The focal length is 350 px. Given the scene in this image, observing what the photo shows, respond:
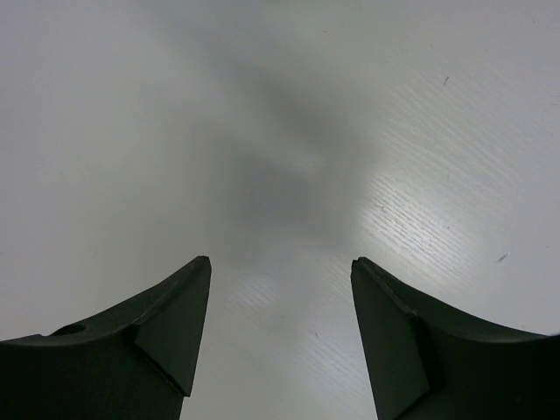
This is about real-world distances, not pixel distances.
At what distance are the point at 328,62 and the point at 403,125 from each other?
69mm

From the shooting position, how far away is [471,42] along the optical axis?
0.747 ft

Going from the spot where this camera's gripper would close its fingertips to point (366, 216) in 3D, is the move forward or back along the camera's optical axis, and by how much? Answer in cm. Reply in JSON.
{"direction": "forward", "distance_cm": 10.7}

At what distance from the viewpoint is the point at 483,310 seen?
25.6 cm

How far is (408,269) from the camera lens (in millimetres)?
258

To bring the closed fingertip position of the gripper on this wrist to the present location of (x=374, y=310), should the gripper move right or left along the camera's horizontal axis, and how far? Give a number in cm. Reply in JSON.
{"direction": "right", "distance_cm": 3.2}

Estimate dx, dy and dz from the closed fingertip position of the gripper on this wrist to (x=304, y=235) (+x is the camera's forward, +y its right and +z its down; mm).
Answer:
(115, 17, -5)

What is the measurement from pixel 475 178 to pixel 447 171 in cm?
2.0

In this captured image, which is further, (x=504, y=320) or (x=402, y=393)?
(x=504, y=320)

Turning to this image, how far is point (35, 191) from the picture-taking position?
287mm

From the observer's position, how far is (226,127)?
10.13 inches

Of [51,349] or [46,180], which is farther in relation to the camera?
[46,180]

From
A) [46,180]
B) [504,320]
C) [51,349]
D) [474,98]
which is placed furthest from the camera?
[46,180]

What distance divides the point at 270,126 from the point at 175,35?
9.7cm

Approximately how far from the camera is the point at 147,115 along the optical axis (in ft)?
0.865

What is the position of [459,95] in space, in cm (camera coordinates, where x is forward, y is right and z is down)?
(23.4, 11.9, -8.1)

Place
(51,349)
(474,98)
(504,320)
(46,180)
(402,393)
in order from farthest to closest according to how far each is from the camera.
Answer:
(46,180) > (504,320) > (474,98) > (402,393) > (51,349)

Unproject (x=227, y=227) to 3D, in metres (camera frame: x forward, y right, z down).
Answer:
(0.270, -0.046, 0.011)

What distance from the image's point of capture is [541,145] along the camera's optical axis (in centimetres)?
23.3

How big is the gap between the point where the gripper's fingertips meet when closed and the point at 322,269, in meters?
0.124

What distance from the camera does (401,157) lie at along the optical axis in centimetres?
24.6

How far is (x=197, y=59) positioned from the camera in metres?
0.252

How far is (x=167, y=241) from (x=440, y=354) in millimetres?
247

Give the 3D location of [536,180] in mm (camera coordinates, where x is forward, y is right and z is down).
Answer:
(237, 174, -23)

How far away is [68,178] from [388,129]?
0.257m

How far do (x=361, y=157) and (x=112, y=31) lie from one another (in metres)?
0.210

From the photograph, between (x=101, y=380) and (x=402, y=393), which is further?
(x=402, y=393)
